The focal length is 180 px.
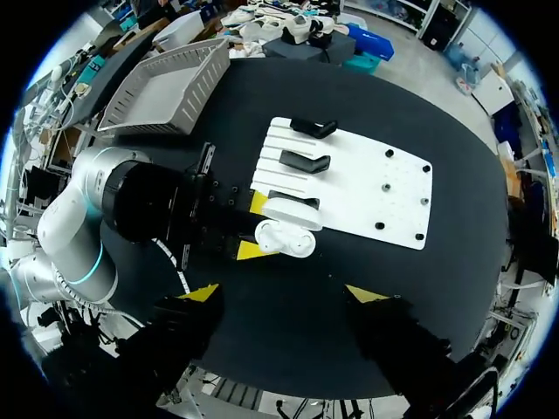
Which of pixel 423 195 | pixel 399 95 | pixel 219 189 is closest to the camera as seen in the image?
pixel 219 189

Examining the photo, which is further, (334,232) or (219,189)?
(334,232)

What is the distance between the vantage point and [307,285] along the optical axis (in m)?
0.264

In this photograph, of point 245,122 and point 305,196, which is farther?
point 245,122

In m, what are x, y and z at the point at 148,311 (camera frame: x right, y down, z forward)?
(-0.296, 0.203, 0.288)

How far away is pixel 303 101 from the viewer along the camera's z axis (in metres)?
0.281

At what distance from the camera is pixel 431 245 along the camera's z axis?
0.803 ft

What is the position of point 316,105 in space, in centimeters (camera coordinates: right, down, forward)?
(5.9, -20.3, 27.9)

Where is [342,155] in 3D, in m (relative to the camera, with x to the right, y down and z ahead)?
(0.091, -0.097, 0.260)

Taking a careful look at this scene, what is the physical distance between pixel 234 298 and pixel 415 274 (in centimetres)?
30.8

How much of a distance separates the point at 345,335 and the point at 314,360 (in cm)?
7.6

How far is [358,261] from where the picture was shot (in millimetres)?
258

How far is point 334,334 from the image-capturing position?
25.5cm

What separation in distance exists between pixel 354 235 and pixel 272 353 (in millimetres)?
247

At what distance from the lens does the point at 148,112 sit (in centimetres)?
32.2

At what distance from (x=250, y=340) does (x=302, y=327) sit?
9.6 centimetres

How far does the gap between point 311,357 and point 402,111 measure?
496mm

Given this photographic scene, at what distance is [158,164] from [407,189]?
46.4 cm

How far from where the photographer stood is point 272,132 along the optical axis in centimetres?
27.3

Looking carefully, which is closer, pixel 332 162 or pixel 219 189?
pixel 219 189

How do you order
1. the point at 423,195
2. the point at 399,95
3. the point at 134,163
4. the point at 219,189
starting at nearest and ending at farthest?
the point at 134,163, the point at 219,189, the point at 423,195, the point at 399,95

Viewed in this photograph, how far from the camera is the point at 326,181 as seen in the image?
0.856 feet

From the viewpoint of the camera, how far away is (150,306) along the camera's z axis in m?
0.288
